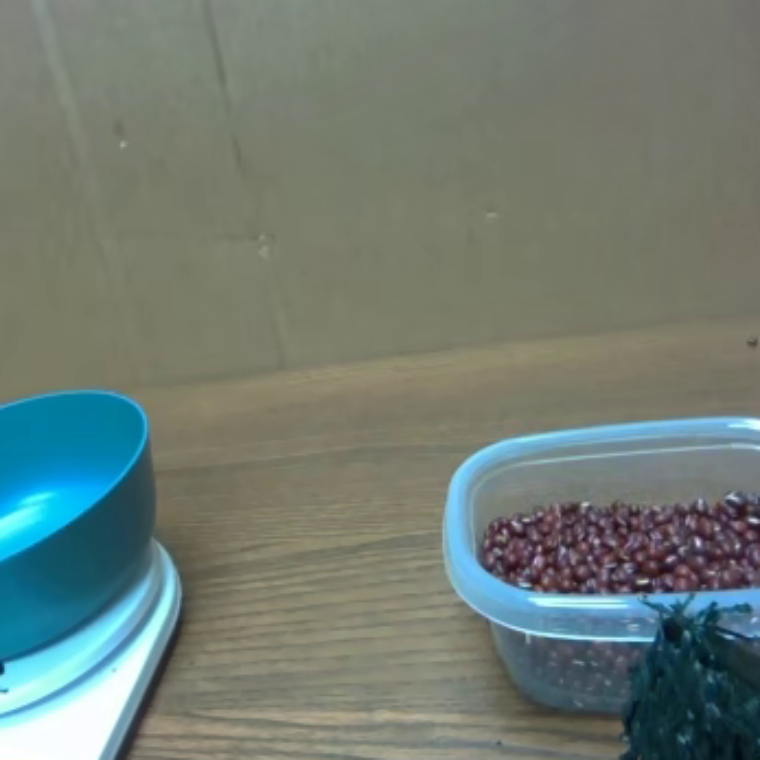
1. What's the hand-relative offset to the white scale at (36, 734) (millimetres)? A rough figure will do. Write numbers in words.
Left: one hundred fifteen millimetres; down: one hundred eighty-six millimetres; forward: one hundred forty millimetres.
